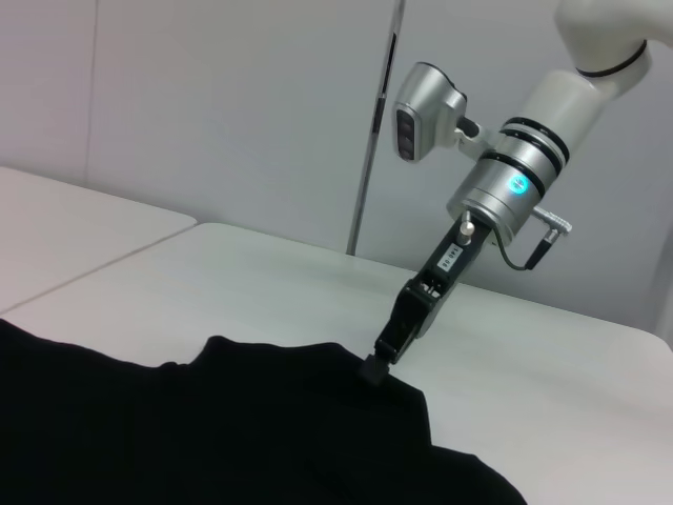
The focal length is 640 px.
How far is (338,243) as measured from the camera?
828 mm

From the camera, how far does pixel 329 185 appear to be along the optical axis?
0.81 metres

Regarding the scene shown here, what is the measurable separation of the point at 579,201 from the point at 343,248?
11.42 inches

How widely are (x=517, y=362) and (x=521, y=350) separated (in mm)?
29

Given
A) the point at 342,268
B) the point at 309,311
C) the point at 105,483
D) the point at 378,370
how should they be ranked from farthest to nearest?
the point at 342,268
the point at 309,311
the point at 378,370
the point at 105,483

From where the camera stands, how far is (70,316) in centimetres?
51.4

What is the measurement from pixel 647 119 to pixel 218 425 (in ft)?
1.94

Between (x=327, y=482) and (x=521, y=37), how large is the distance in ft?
1.83

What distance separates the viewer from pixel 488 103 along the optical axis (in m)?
0.75

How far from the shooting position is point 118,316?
20.87 inches

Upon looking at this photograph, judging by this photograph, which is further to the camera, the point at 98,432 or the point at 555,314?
the point at 555,314

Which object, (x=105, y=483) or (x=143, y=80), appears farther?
(x=143, y=80)

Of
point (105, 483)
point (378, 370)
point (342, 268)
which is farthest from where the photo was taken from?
point (342, 268)

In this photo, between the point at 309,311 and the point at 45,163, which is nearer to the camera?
the point at 309,311

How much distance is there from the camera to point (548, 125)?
0.47m

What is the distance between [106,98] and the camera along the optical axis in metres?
0.84

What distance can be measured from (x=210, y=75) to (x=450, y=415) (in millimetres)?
531

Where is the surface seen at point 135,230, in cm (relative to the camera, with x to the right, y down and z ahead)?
(-22.4, -2.9, 74.1)

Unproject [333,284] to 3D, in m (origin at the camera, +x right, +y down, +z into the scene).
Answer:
(0.005, 0.032, 0.704)

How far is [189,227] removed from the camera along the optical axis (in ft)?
2.63

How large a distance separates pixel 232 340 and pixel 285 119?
0.36 metres

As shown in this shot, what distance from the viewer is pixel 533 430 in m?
0.48

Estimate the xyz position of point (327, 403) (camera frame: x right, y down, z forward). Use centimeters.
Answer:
(-0.1, 10.3, 44.9)
